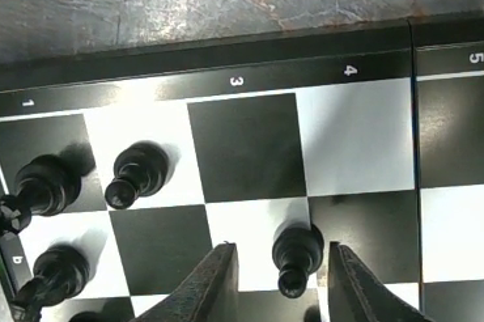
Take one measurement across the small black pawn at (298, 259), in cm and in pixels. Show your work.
Physical size: about 2.2 cm
Edges: (298, 225), (298, 297)
Apparent size = 297 - 225 = 72 px
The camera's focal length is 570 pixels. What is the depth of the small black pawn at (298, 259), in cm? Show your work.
Depth = focal length * physical size / apparent size = 570 * 2.2 / 72 = 17.4 cm
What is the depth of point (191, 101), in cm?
16.1
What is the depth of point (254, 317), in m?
0.188
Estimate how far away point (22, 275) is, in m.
0.191
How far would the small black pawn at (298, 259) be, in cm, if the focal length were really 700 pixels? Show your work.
Depth = focal length * physical size / apparent size = 700 * 2.2 / 72 = 21.4 cm
